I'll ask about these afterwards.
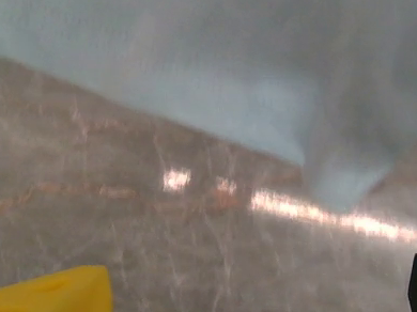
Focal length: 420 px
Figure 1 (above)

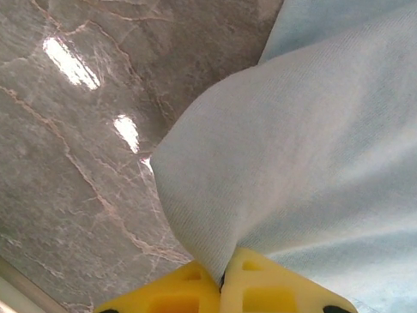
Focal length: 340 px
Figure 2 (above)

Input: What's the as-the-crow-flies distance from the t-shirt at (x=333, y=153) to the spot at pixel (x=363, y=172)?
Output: approx 0.6 in
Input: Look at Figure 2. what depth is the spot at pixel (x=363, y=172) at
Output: Depth: 4.7 in.
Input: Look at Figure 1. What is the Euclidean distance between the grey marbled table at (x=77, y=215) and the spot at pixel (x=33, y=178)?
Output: ~0.9 in
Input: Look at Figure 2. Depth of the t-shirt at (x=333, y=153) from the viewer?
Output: About 4.5 in from the camera.
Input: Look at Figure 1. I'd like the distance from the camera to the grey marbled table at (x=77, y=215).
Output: I'd say 6.9 in.
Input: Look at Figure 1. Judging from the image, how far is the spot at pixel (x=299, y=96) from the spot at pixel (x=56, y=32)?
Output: Best guess: 3.4 in.
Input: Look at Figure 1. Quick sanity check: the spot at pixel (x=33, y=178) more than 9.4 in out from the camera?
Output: No
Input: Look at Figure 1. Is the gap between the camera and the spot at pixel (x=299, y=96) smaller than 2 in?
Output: No
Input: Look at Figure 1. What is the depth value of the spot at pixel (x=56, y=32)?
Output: 5.8 in, roughly.
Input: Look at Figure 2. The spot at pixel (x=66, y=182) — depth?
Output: 4.9 in from the camera.
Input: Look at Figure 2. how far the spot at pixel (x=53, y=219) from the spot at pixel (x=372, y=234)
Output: Estimated: 4.8 in.
